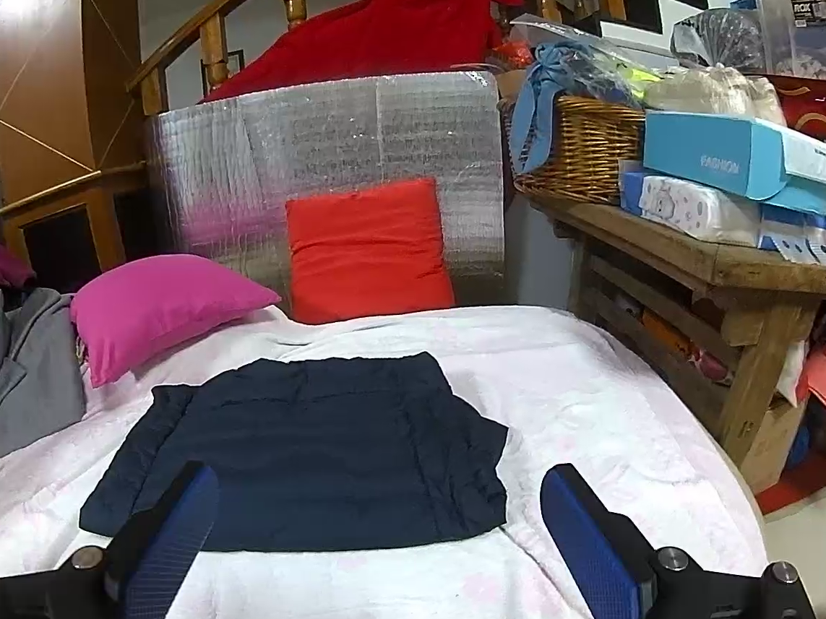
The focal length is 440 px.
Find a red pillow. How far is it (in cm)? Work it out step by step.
Location: (366, 250)
Edges: (291, 260), (442, 242)
Apparent size = sqrt((442 - 291)**2 + (260 - 242)**2) = 152 px
Physical size ~ 39.3 cm
Distance from the camera = focal length * physical size / apparent size = 440 * 39.3 / 152 = 113.8 cm
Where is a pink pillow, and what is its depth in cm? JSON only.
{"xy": [157, 302], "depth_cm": 75.6}
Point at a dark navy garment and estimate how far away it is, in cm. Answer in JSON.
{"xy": [329, 456], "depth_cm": 48.8}
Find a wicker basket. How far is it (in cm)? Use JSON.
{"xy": [594, 136], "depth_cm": 71.6}
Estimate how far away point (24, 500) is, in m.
0.51
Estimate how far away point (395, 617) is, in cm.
35.4
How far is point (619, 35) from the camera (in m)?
0.98
